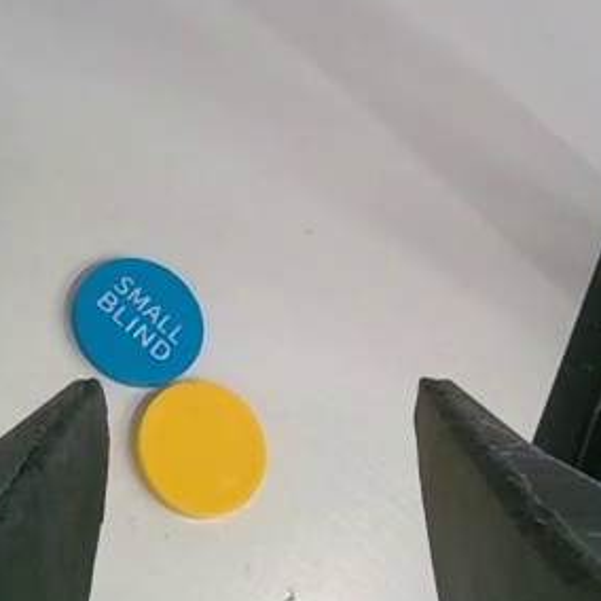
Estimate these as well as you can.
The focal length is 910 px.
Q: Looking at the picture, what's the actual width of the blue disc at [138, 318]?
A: 5 centimeters.
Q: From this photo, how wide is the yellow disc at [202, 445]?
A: 5 centimeters.
